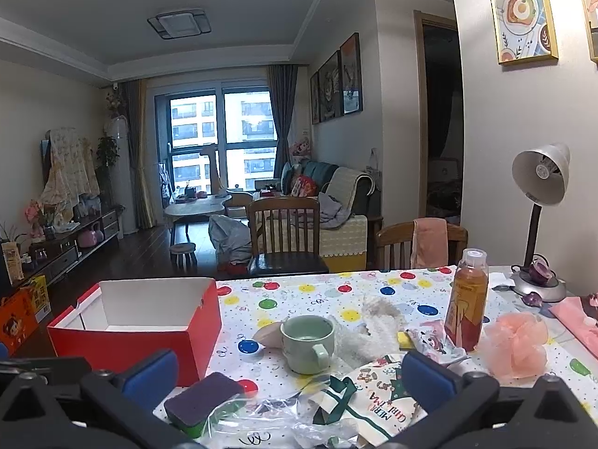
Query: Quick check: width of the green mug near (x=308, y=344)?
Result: 8.1 cm.
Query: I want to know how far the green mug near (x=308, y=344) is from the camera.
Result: 50.7 cm.
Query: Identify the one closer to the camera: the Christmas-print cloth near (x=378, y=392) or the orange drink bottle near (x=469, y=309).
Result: The Christmas-print cloth.
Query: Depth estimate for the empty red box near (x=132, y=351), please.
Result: 48.8 cm.
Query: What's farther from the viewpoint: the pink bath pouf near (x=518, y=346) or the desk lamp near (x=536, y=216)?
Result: The desk lamp.
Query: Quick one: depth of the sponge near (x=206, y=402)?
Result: 43.9 cm.
